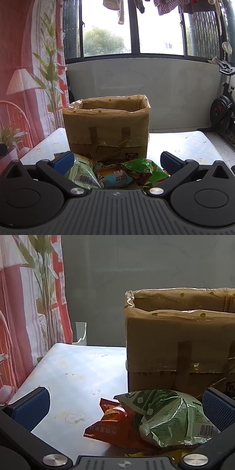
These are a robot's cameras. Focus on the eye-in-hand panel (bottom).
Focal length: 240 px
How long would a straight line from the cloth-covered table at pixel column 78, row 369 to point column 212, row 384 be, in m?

about 0.365 m

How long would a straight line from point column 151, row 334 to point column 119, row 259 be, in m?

about 1.159 m

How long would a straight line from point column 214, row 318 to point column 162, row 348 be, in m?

about 0.116 m

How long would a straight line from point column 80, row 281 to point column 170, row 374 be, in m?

about 1.217 m

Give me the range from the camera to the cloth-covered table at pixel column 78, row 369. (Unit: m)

about 0.668 m

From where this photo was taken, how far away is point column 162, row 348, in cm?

about 45.1 cm

